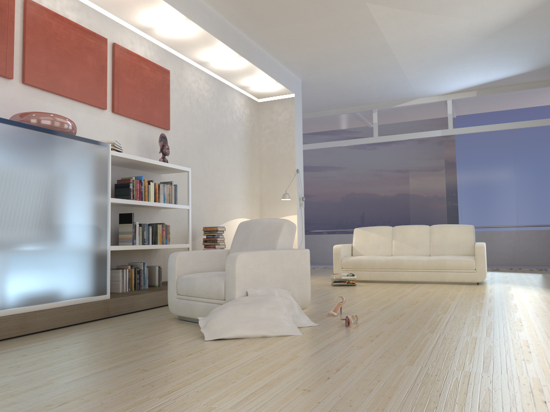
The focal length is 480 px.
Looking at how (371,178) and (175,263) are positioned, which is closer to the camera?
(175,263)

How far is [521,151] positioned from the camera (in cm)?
920

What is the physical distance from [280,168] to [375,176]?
8.02 meters

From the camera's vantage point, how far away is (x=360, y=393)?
2.04m

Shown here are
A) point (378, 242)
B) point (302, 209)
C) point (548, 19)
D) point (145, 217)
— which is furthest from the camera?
point (302, 209)

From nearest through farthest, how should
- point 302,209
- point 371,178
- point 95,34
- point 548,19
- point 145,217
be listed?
point 95,34, point 145,217, point 548,19, point 302,209, point 371,178

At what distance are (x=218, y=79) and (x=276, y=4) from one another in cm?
184

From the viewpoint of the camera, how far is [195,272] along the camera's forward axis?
13.8 ft

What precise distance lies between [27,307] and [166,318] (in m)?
1.09

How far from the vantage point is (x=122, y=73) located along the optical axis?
543 centimetres

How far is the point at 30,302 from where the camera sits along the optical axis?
138 inches

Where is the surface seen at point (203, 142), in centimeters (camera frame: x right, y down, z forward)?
(-104, -93, 698)

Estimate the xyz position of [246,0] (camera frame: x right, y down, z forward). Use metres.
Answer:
(-0.34, -2.51, 5.80)

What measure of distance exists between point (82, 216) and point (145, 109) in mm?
2186

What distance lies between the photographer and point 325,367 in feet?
8.08

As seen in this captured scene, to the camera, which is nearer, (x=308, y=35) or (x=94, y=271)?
(x=94, y=271)

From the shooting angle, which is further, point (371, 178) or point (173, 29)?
point (371, 178)

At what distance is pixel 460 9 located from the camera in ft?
20.1

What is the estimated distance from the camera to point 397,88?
931 centimetres

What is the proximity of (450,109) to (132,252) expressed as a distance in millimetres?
7207

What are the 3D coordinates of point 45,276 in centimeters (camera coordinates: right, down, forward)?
(-175, 54, 364)

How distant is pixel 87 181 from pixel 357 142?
742 cm

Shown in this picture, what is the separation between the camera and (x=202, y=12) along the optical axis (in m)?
5.79
